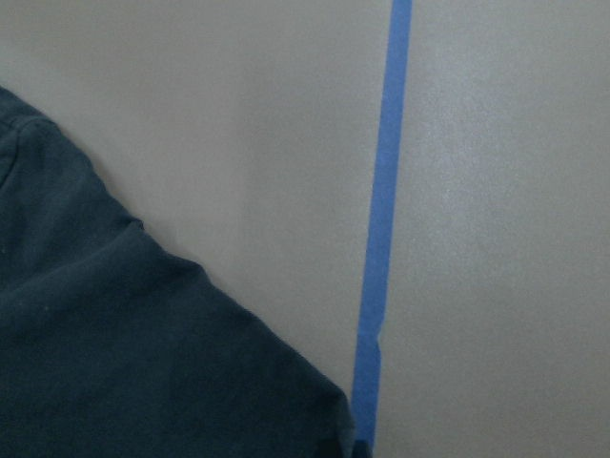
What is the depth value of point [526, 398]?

15.7 cm

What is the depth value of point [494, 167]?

18.8 cm

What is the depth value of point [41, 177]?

21.3 cm

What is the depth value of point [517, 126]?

19.3 cm

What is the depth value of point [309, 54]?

22.1 cm

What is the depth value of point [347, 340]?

17.2 cm

